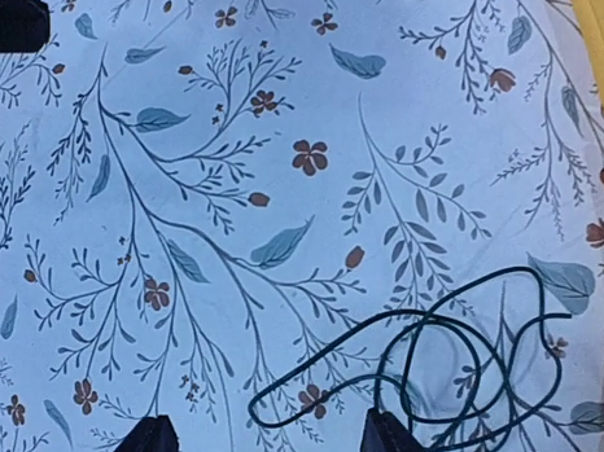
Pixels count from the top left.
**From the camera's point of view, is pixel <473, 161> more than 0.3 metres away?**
Nope.

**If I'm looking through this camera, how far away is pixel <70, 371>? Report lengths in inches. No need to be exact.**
8 inches.

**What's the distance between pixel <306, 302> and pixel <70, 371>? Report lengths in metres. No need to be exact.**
0.14 metres.

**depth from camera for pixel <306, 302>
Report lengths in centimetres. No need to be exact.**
18 centimetres.

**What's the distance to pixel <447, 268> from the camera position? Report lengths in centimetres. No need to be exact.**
17 centimetres.

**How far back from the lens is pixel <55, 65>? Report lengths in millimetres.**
243 millimetres.

